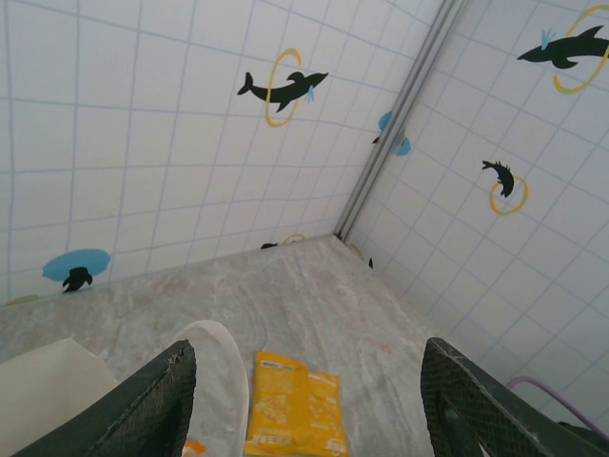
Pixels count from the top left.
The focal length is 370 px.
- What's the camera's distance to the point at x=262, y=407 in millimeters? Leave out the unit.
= 478
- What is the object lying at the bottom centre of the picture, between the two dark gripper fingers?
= It is a flat, yellow-orange packet.
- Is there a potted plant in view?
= No, there is not.
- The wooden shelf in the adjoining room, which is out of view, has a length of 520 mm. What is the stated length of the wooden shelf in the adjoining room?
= The stated length of the wooden shelf is 520 mm.
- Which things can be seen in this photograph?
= The photograph shows a yellow-orange packet, a curved white band, part of a white object, a grey surface, white tiled walls with dolphin pictures, a purple cable and two black gripper fingers.
